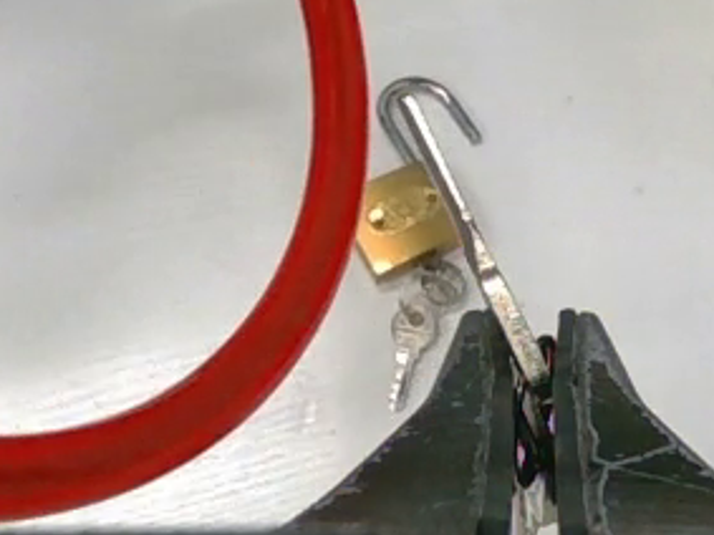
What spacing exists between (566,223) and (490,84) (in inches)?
2.39

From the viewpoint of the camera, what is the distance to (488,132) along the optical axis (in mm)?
387

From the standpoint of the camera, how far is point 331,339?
356mm

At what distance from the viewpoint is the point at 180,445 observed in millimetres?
198

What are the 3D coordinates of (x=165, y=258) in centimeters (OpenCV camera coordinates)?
(-5.9, -0.3, 36.6)

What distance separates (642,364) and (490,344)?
242mm

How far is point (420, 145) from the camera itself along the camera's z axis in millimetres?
382

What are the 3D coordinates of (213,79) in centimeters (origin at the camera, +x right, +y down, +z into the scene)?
(-4.8, -6.6, 39.3)

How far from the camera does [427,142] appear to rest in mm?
381

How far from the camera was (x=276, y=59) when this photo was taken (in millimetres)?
396

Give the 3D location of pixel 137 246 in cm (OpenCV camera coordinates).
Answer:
(-6.8, -0.7, 36.7)

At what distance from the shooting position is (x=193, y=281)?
1.191 ft

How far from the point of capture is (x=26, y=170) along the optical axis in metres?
0.38

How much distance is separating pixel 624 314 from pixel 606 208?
0.04m

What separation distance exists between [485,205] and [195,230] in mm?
96

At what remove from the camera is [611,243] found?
37.1cm
